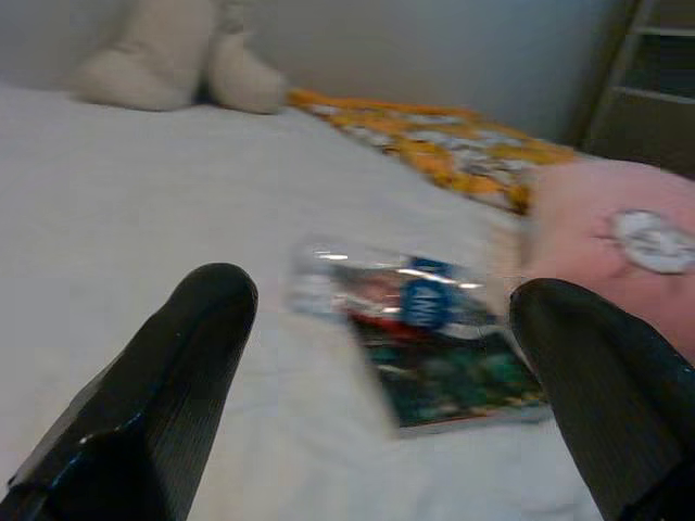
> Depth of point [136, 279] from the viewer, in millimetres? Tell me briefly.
Maybe 414 millimeters.
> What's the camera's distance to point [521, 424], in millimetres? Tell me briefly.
Roughly 336 millimeters from the viewpoint.
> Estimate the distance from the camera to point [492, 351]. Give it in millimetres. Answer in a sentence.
I'd say 391 millimeters.
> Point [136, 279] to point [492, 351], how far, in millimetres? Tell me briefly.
Best guess: 333 millimeters.
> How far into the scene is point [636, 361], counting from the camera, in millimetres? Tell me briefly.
Estimated at 68 millimeters.
